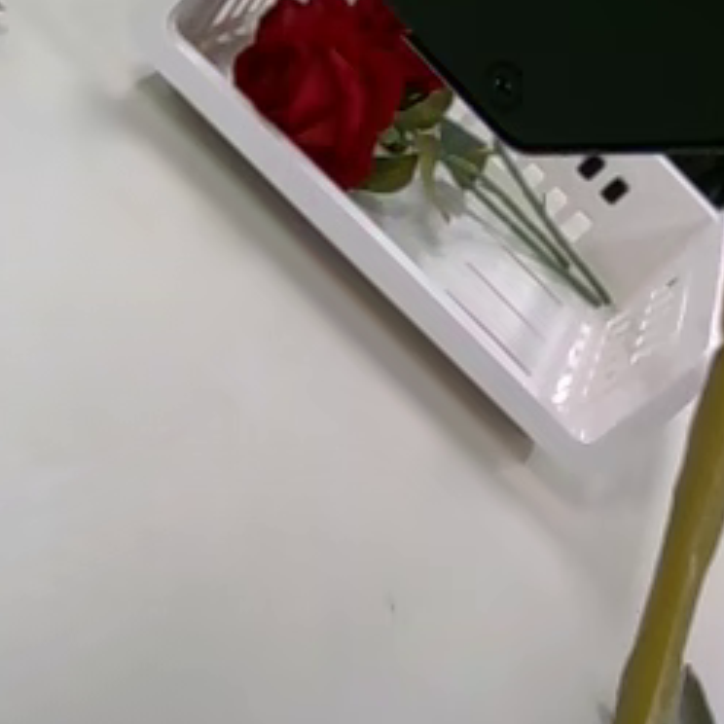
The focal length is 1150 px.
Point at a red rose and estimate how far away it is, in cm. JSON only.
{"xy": [319, 74], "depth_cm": 61.5}
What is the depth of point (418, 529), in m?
0.549
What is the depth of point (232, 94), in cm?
60.3
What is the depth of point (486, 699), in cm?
50.4
